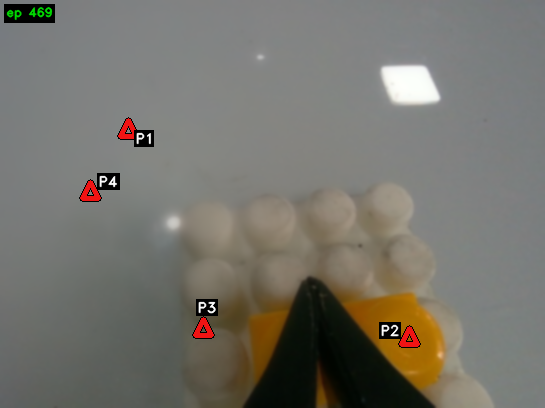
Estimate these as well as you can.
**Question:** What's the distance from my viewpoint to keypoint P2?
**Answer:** Somewhere near 0.097 metres.

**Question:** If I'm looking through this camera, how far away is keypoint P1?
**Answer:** The depth is 0.225 metres.

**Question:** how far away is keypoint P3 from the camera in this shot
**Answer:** It's 0.145 metres away.

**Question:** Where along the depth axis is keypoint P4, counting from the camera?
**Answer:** It's about 0.199 metres away.

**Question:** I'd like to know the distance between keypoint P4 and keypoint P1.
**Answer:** About 0.052 metres.

